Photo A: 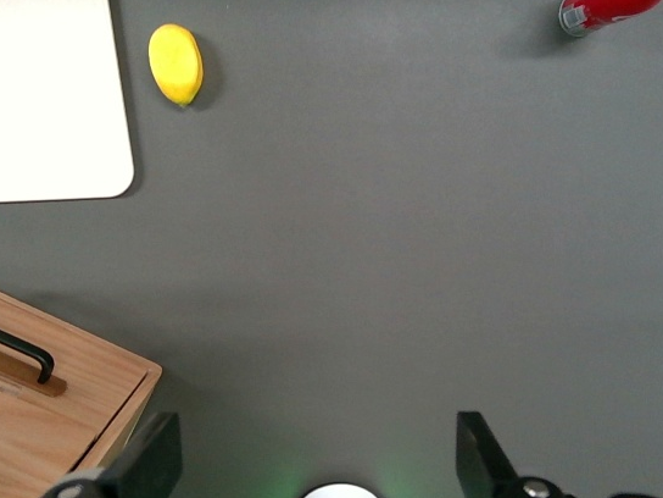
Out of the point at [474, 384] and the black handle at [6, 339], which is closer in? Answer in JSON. {"answer": "black handle at [6, 339]"}
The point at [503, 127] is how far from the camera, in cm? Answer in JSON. {"answer_cm": 59.2}
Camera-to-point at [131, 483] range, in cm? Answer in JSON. {"answer_cm": 10.9}
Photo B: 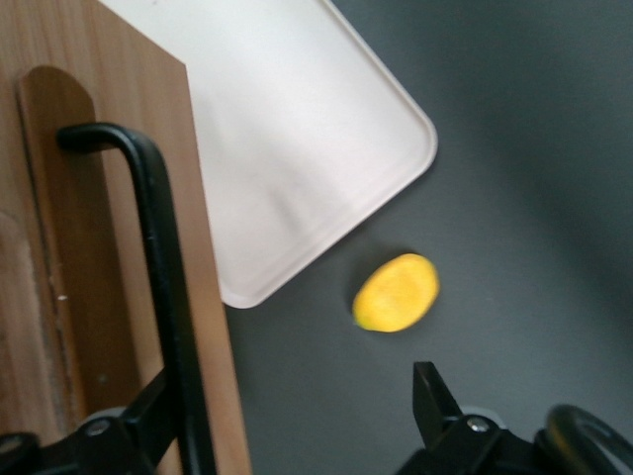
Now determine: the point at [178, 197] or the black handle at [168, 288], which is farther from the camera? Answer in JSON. {"answer": "point at [178, 197]"}
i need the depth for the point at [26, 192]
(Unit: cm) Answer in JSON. {"answer_cm": 12.3}
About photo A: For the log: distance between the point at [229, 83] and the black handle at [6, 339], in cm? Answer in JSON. {"answer_cm": 38.2}
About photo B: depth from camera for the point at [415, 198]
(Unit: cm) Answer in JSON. {"answer_cm": 35.5}
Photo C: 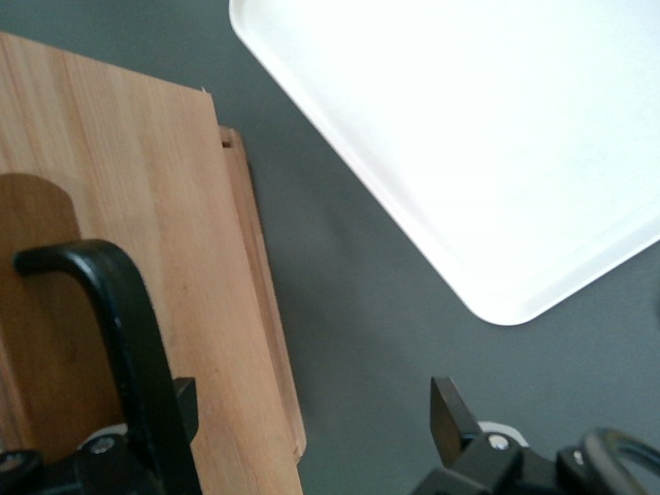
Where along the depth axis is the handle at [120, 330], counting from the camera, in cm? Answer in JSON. {"answer_cm": 10.3}
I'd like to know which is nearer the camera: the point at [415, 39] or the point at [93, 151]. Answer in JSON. {"answer": "point at [93, 151]"}
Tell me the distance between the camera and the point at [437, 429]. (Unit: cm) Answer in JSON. {"answer_cm": 12.6}
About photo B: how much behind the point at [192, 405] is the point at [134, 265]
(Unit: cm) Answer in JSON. {"answer_cm": 4.2}
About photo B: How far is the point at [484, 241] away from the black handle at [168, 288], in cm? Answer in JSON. {"answer_cm": 30.2}
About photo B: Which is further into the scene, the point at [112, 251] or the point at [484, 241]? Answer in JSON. {"answer": "point at [484, 241]"}
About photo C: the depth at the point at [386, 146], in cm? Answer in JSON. {"answer_cm": 33.8}
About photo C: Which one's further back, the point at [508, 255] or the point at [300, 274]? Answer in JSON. {"answer": "point at [300, 274]"}
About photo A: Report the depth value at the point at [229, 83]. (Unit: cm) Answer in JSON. {"answer_cm": 57.0}
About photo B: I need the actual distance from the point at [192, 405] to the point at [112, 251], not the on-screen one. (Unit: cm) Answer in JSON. {"answer_cm": 7.1}
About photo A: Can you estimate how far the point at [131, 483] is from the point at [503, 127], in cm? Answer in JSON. {"answer_cm": 58.9}
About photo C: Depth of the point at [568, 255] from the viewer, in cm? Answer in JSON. {"answer_cm": 30.2}
